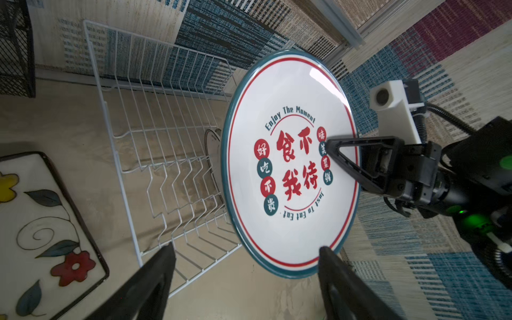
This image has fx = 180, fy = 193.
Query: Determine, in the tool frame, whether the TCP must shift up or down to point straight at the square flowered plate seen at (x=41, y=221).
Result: down
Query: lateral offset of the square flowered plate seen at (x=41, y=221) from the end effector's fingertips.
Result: left by 11.1 inches
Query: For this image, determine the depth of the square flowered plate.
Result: 9.6 inches
